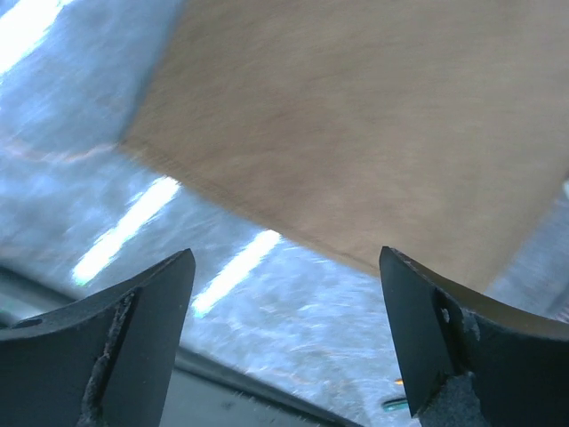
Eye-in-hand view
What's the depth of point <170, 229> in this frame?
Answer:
~9.0 in
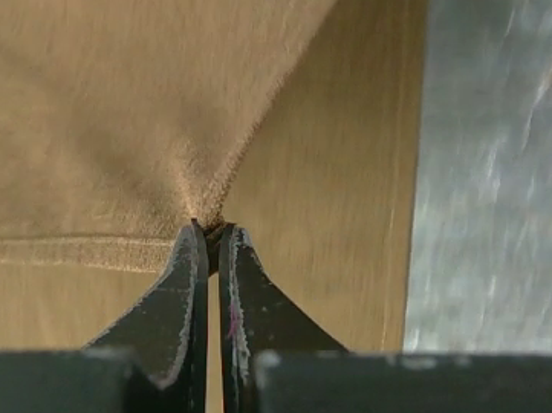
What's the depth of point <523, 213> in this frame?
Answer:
~10.4 in
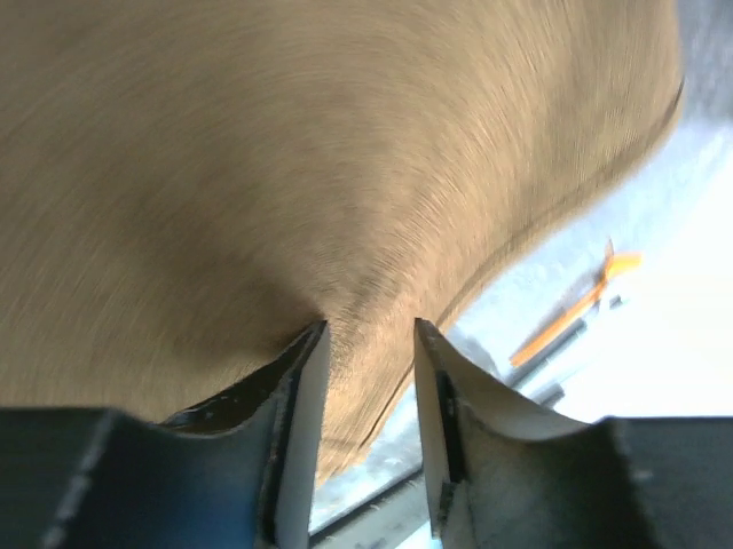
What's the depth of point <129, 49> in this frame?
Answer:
~3.0 in
